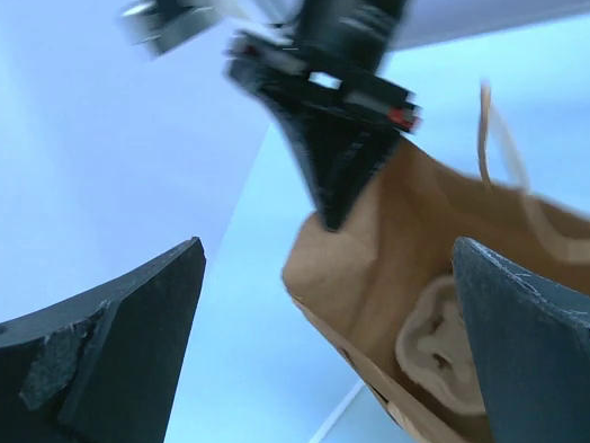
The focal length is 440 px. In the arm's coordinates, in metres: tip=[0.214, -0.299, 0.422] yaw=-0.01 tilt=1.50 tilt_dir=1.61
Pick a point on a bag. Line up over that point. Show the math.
Bag: pixel (418, 218)
Going straight down, the gripper lands at: (549, 403)
Offset right in the picture ≈ -0.020 m
Offset up in the picture ≈ 0.095 m
Picture right, in the arm's axes = (cos(yaw), sin(yaw)) = (cos(-0.01), sin(-0.01)) = (1.000, -0.010)
Picture up, in the arm's axes = (-sin(yaw), cos(yaw)) = (0.010, 1.000)
Move = offset right × picture right + offset up × picture up = -0.020 × (1.000, -0.010) + 0.095 × (0.010, 1.000) = (-0.019, 0.095) m
Target = tip + move = (0.214, -0.299) + (-0.019, 0.095) = (0.195, -0.204) m
Distance to move = √((-0.019)² + 0.095²) = 0.097 m
Lined up already (within 0.02 m)? 0.097 ≥ 0.02, so no
